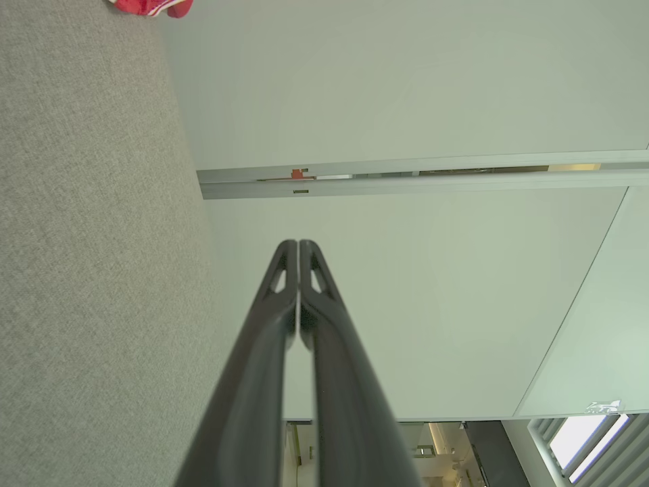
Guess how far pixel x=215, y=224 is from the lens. 79 cm
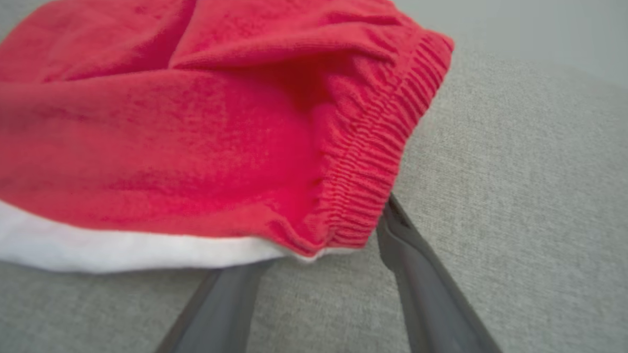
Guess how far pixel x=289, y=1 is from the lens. 9 cm
